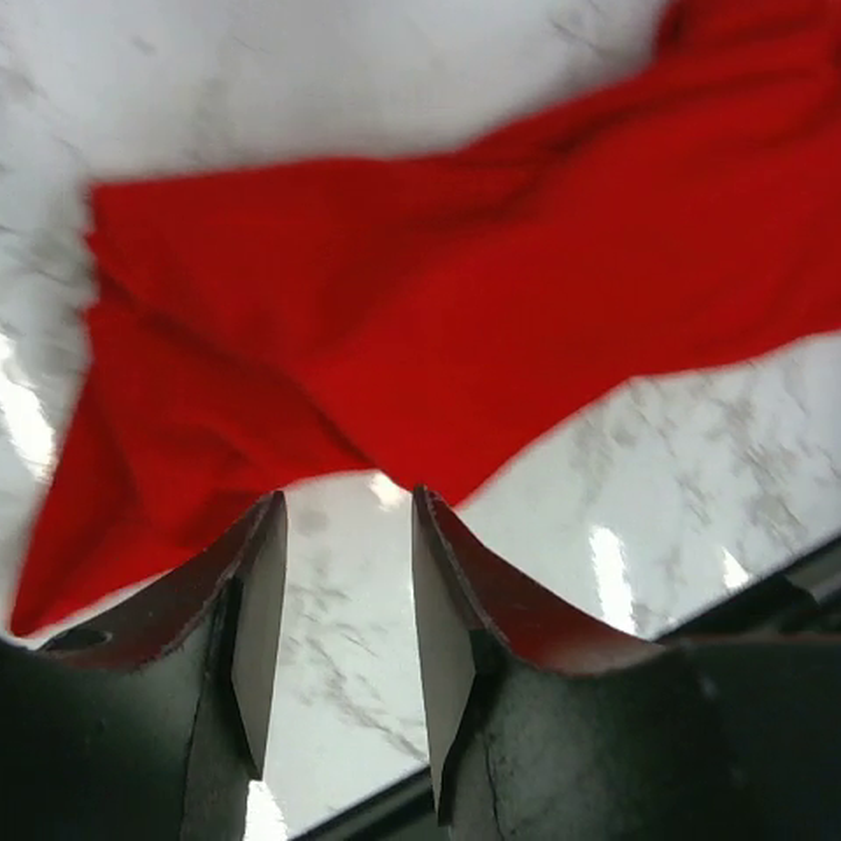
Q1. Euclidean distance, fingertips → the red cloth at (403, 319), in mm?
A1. 109 mm

